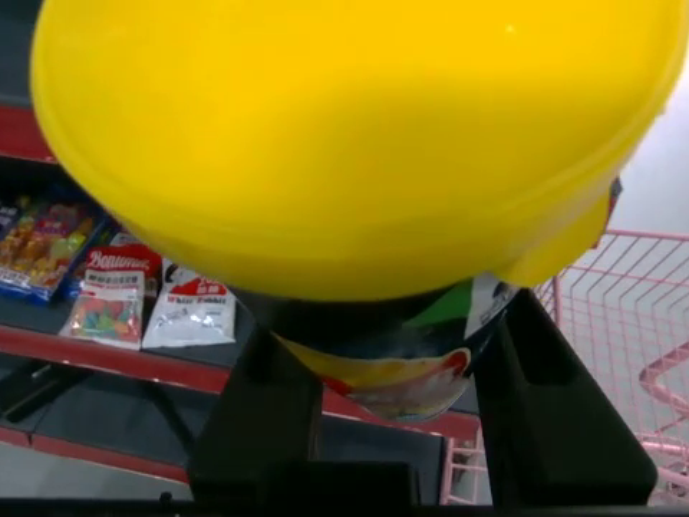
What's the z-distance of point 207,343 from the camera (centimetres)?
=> 70.4
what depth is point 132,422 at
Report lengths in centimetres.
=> 102.5
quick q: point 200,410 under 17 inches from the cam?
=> Nope
